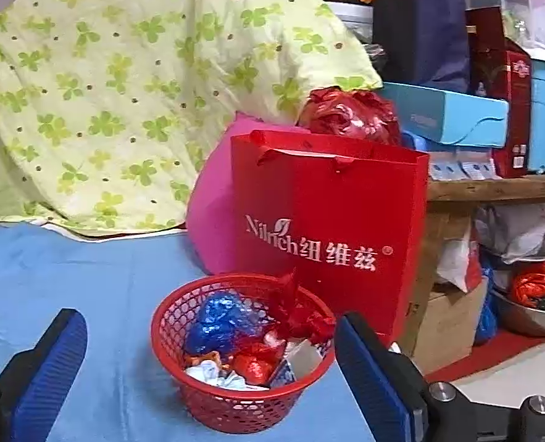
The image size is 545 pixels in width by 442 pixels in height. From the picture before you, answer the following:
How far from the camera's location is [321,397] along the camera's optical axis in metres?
0.528

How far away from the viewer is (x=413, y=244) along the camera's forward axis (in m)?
0.556

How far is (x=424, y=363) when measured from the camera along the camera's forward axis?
3.522ft

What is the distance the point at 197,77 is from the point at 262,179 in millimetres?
679

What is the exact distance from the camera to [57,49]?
1.128 metres

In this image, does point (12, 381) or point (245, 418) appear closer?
point (12, 381)

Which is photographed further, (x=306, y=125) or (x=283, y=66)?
(x=283, y=66)

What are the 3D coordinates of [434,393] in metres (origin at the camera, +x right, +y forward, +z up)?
(0.047, 0.092, -0.048)

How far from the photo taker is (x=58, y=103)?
1.167m

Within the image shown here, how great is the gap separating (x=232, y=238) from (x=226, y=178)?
0.141 m

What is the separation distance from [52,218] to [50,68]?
58.7cm

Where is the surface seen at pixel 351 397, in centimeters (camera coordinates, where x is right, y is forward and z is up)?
(13.1, 53.5, -27.0)

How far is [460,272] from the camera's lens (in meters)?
0.955

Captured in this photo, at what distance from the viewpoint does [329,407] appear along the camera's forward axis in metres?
0.514

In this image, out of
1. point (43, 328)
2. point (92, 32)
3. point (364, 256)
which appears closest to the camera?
point (364, 256)

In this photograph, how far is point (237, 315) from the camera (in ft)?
1.743

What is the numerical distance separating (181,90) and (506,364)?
154.5 cm

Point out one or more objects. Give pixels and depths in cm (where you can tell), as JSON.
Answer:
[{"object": "pink cushion", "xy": [210, 219], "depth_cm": 84.7}, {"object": "green clover-print quilt", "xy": [139, 65], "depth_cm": 122.5}, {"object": "red paper gift bag", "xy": [331, 231], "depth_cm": 57.6}, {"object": "red plastic basket", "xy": [241, 404]}]
